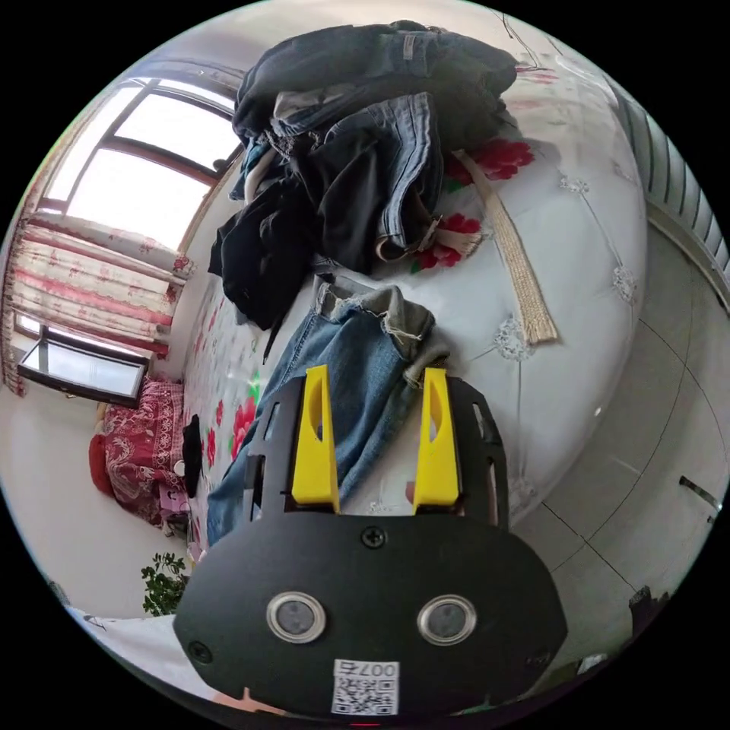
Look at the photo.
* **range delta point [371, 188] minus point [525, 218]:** 5 cm
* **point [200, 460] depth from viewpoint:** 72 cm
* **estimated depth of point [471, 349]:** 16 cm
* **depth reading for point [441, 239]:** 20 cm
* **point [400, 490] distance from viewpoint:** 18 cm
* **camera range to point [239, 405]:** 47 cm
